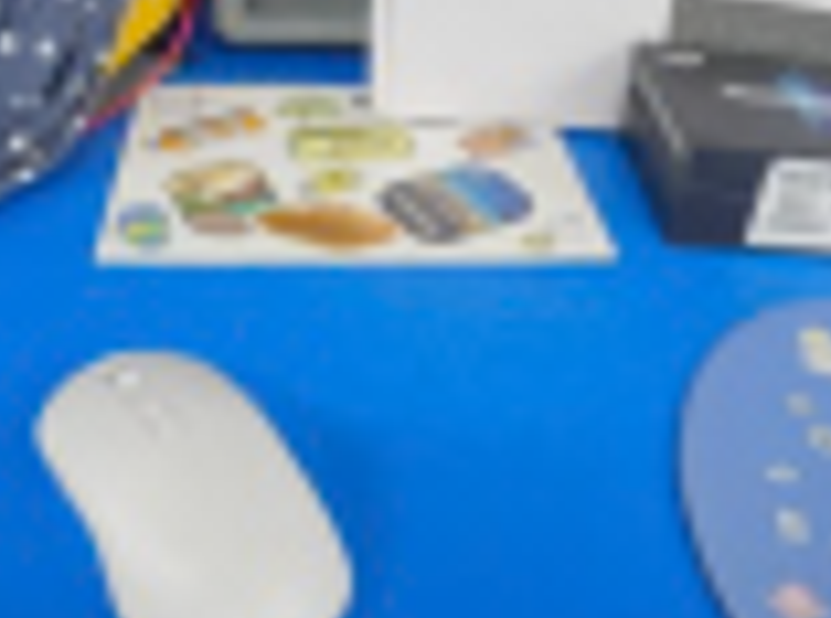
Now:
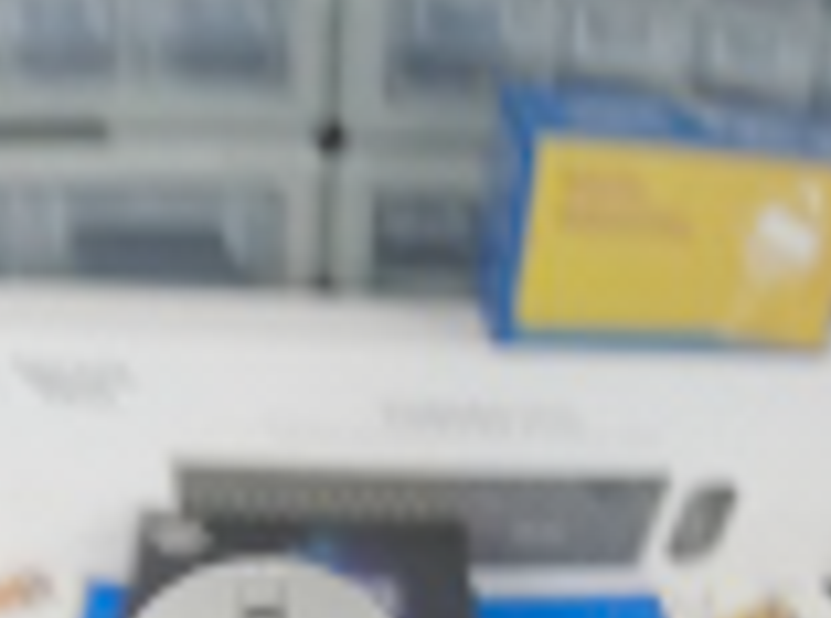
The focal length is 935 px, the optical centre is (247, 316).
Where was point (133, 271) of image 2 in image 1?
out of view
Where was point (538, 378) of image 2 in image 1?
out of view
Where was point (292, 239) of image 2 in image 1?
out of view
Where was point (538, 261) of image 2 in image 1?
out of view
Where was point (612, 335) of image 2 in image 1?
out of view
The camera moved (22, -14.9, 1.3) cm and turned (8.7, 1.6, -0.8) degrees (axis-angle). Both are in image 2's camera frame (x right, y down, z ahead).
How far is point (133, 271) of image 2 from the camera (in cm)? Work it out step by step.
In image 1: out of view, so can't triangulate
Estimated depth ≈ 42.0 cm
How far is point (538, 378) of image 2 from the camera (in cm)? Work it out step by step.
In image 1: out of view, so can't triangulate
Estimated depth ≈ 35.7 cm
